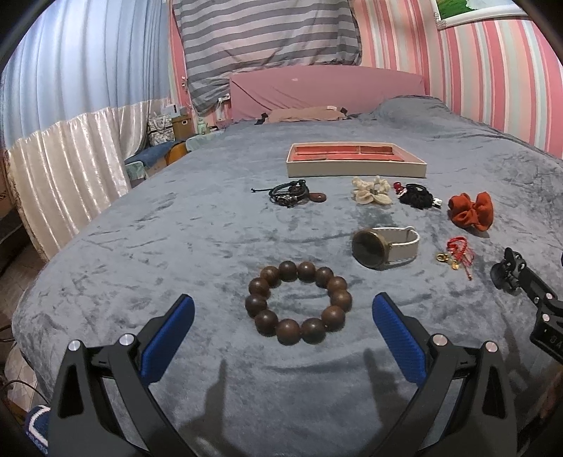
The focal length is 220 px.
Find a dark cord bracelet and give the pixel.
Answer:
(290, 193)

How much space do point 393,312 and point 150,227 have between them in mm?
381

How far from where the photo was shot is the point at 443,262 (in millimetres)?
202

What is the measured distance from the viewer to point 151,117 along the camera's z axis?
5.477 feet

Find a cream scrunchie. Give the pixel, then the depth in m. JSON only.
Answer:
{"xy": [371, 190], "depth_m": 0.322}

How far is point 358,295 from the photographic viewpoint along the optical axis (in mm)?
186

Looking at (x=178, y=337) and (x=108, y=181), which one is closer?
(x=178, y=337)

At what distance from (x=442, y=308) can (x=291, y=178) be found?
38.9cm

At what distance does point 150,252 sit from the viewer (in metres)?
0.27

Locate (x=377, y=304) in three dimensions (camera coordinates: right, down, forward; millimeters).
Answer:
(50, 39, 102)

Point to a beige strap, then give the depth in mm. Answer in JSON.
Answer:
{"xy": [403, 253], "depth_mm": 202}

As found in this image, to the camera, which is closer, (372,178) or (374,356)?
(374,356)

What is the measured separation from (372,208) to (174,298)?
289 mm

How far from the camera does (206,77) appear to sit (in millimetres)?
1703

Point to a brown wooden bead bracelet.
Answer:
(298, 302)

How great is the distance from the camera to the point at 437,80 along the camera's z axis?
1262 mm

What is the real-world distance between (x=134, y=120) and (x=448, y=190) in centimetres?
230.6

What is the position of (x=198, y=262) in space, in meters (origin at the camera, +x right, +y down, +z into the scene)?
(-0.101, 0.039, 0.246)

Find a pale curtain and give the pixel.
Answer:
[70, 176]

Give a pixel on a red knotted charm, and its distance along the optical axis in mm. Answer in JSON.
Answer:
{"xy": [456, 251], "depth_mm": 198}

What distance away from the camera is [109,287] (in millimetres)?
210

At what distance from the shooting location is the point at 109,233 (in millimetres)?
337

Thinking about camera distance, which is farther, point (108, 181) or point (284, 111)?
point (284, 111)
